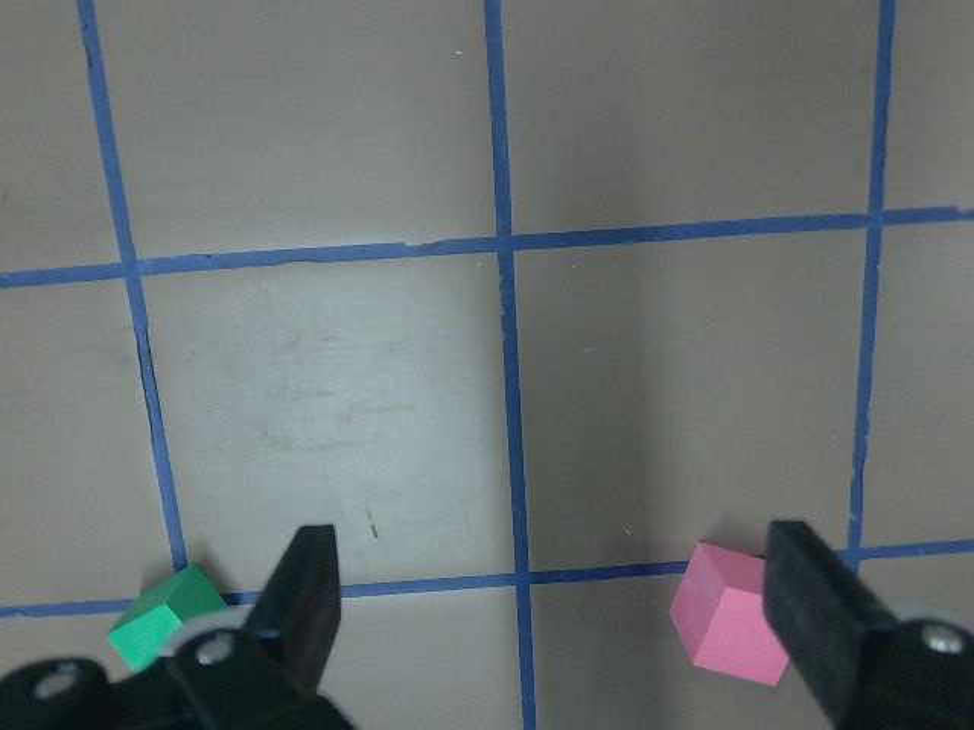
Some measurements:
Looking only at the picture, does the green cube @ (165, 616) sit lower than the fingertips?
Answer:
yes
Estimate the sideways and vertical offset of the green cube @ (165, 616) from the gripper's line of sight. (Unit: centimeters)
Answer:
23.2 to the left and 18.3 down
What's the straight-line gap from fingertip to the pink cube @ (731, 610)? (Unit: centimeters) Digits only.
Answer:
34.6
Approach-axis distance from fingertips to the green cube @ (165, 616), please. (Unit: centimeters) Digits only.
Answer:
26.0
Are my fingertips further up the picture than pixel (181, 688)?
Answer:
yes
